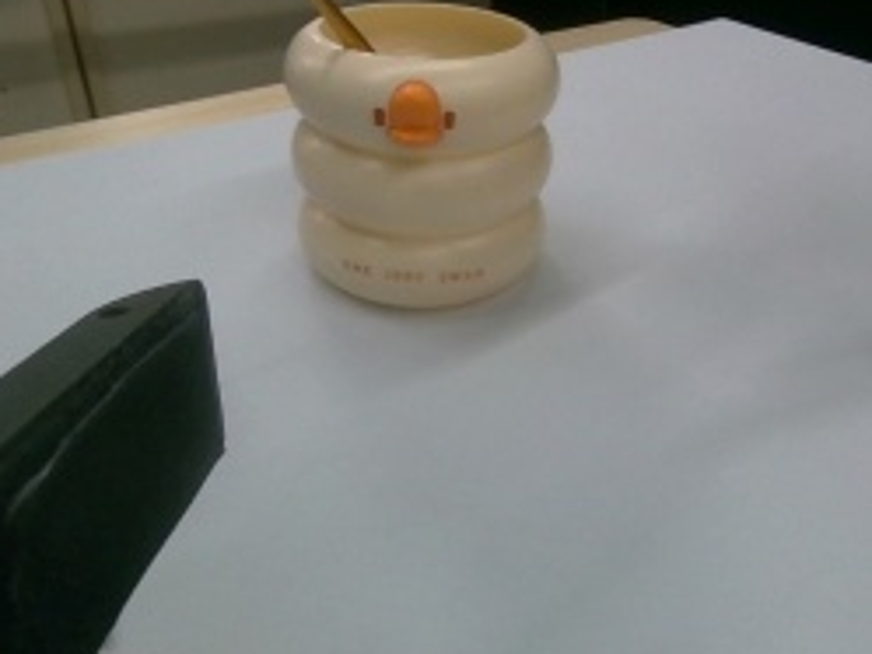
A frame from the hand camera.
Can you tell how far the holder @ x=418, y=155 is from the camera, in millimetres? 258 millimetres
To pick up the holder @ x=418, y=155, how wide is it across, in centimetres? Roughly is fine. 10 centimetres
